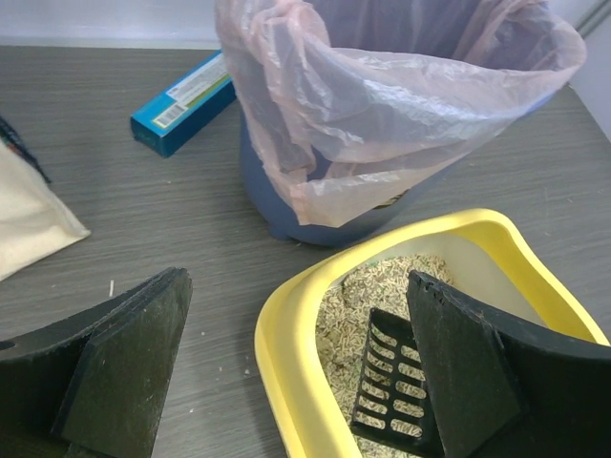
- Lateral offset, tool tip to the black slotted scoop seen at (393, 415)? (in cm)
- right: 8.9 cm
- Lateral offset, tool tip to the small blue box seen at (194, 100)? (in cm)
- left: 13.3 cm
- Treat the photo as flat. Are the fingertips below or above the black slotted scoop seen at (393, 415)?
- above
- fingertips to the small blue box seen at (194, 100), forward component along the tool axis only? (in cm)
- 34.0 cm
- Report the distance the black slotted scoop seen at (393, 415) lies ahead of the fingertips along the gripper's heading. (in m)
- 0.012 m
